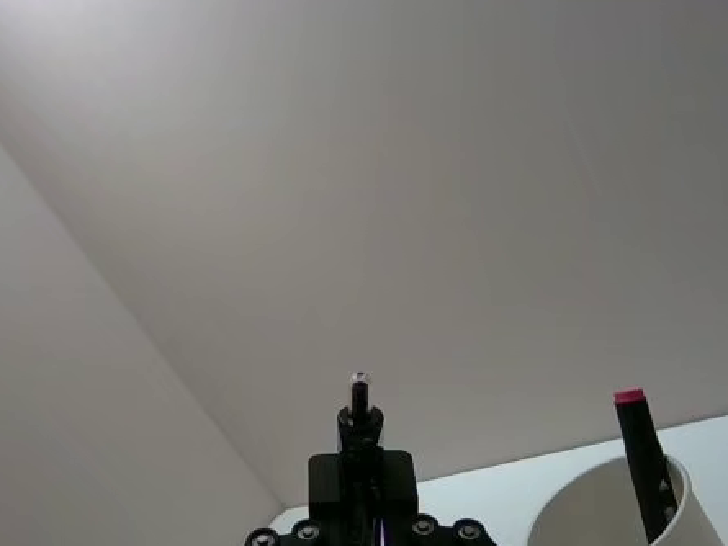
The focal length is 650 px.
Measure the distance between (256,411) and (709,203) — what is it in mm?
670

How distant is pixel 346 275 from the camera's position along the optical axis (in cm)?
68.4

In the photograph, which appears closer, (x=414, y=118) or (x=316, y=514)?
(x=316, y=514)

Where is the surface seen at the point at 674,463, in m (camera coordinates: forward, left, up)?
(0.314, -0.150, -0.092)

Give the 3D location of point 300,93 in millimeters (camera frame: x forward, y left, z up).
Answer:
(598, 60, 166)

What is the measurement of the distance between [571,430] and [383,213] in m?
0.27

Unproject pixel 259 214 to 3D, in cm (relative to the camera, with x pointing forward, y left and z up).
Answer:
(70.7, 11.5, 6.4)

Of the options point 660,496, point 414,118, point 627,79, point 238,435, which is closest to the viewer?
point 660,496

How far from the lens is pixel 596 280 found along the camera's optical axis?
1.730 feet

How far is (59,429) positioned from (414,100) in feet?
2.06

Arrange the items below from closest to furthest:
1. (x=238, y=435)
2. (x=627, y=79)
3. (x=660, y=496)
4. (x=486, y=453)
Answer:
1. (x=660, y=496)
2. (x=627, y=79)
3. (x=486, y=453)
4. (x=238, y=435)

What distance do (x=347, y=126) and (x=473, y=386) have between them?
0.29m

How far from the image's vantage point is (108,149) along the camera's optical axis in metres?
0.80

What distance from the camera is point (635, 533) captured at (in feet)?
1.14

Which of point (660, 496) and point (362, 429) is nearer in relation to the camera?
point (362, 429)

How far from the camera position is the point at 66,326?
871 millimetres

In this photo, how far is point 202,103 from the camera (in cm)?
67.1

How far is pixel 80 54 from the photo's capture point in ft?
2.42

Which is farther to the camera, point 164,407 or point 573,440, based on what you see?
point 164,407

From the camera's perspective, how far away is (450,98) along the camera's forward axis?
519 millimetres

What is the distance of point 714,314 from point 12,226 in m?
0.84

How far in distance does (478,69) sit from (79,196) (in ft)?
2.11

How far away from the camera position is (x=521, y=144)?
506mm
